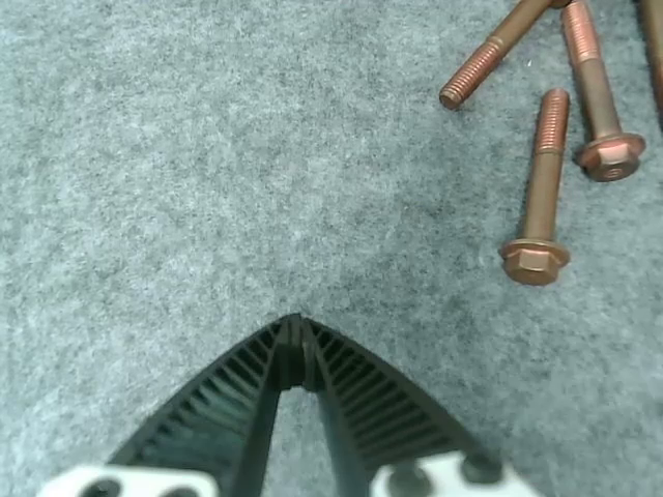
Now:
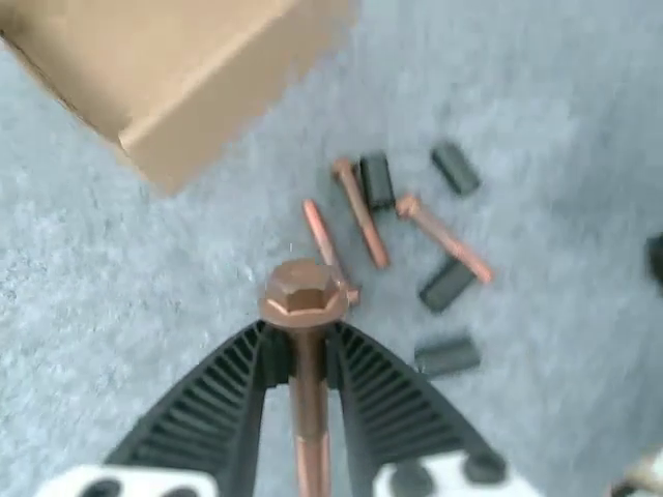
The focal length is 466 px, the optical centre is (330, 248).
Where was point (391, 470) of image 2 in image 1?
on the gripper
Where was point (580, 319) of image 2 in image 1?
out of view
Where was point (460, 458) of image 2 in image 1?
on the gripper
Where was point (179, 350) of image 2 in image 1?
[311, 155]
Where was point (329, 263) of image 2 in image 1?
[593, 94]
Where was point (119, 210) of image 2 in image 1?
out of view
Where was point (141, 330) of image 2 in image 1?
[264, 110]
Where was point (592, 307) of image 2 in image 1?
out of view
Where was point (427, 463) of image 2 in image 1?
on the gripper
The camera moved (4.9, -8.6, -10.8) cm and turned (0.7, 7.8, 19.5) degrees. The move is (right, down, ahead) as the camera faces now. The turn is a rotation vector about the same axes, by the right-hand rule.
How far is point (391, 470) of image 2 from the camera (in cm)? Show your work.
In image 1: it moves with the camera, so can't triangulate
Estimated depth ≈ 7.6 cm
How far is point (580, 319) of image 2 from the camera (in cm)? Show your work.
In image 1: out of view, so can't triangulate
Estimated depth ≈ 28.8 cm
